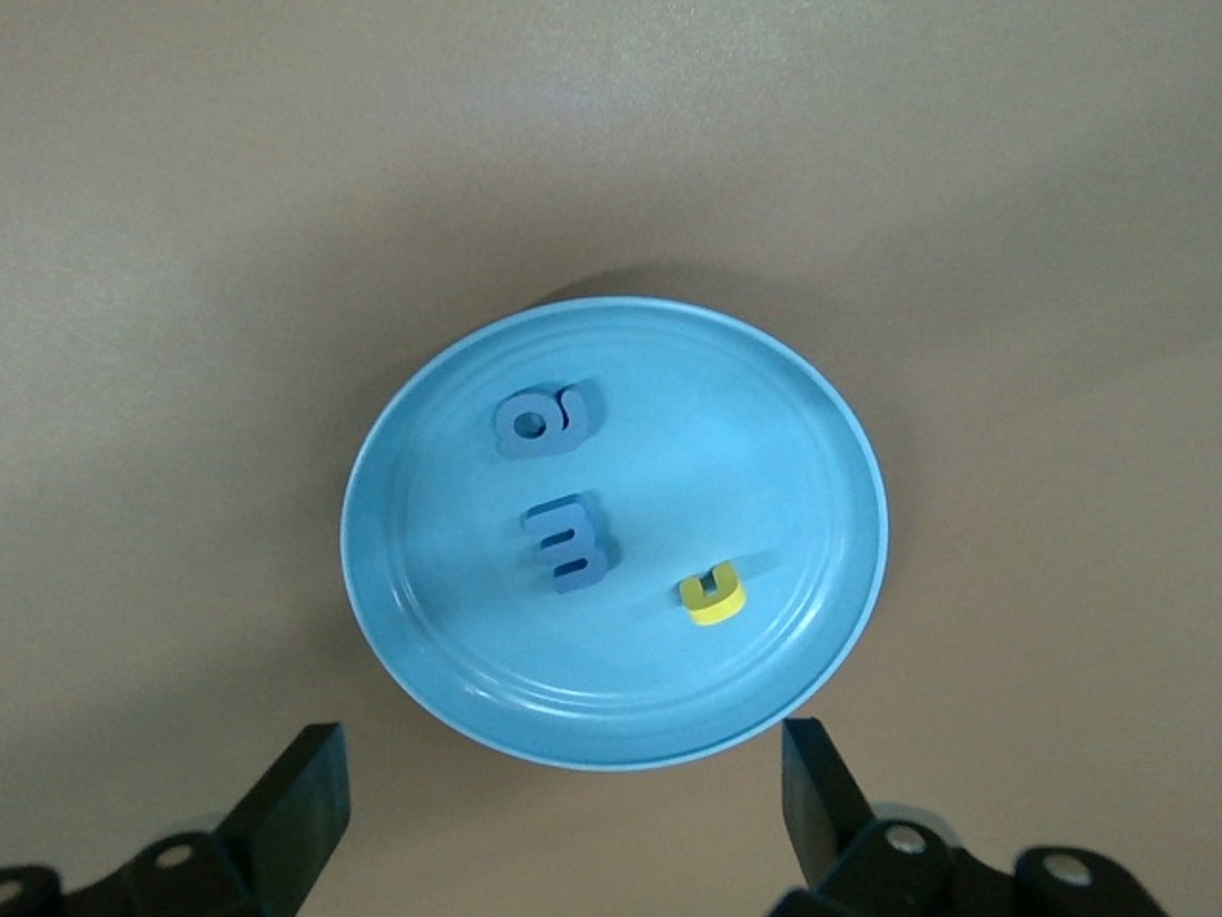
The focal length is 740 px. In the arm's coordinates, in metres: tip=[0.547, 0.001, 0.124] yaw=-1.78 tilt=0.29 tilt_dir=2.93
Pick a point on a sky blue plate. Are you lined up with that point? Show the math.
Sky blue plate: pixel (442, 652)
Spot straight below the gripper: (582, 486)
Gap right in the picture ≈ -0.058 m
Gap up in the picture ≈ -0.069 m
Picture right, in the arm's axes = (cos(yaw), sin(yaw)) = (cos(-1.78), sin(-1.78)) = (-0.208, -0.978)
Picture up, in the arm's axes = (-sin(yaw), cos(yaw)) = (0.978, -0.208)
Move = gap right * picture right + gap up * picture up = -0.058 * (-0.208, -0.978) + (-0.069) * (0.978, -0.208) = (-0.055, 0.071) m
Goal = tip + move = (0.547, 0.001) + (-0.055, 0.071) = (0.492, 0.072) m
Distance to move = sqrt((-0.055)^2 + 0.071^2) = 0.090 m
Lined up (within 0.02 m)? 0.090 >= 0.02, so no
